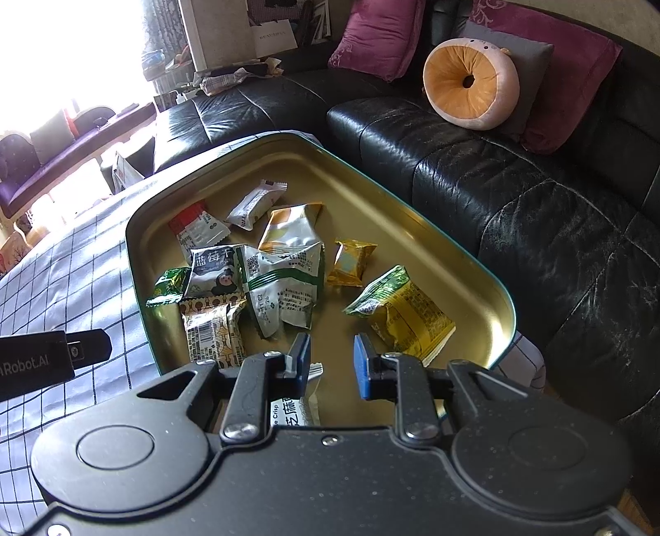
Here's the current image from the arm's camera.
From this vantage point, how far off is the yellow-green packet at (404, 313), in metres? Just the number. 0.178
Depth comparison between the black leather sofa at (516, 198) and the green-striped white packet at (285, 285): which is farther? black leather sofa
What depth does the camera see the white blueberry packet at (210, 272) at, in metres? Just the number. 0.212
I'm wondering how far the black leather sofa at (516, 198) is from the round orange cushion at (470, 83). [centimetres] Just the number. 49.0
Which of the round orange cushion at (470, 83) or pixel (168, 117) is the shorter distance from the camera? round orange cushion at (470, 83)
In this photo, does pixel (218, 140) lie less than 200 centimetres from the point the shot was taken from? Yes
